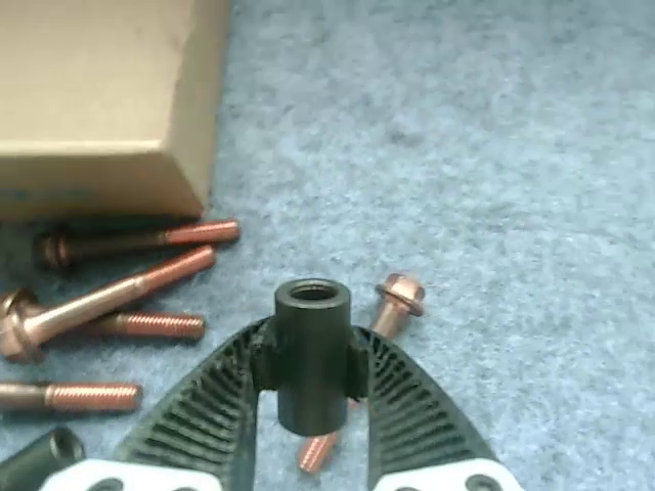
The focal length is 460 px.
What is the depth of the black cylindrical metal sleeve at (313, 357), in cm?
11.5
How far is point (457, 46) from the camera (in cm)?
22.0
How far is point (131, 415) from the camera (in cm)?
16.7
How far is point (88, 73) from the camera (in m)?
0.204
